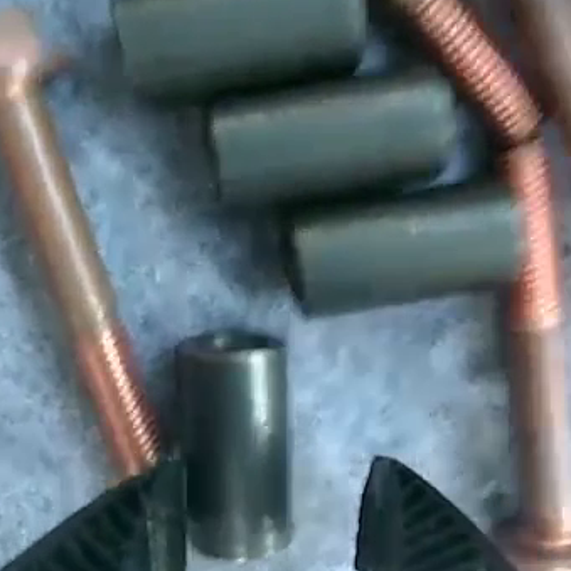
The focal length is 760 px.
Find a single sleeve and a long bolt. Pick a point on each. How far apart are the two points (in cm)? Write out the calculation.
Single sleeve: pixel (236, 430), depth: about 11.7 cm
Long bolt: pixel (58, 228), depth: about 11.0 cm
Offset across the image: about 3.9 cm
Depth offset = 11.7 - 11.0 = 0.7 cm
Straight-line distance = sqrt(offset across the image^2 + depth offset^2) = sqrt(3.9^2 + 0.7^2) = 4.0 cm
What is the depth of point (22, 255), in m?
0.12
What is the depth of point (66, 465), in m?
0.13
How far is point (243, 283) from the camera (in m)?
0.12
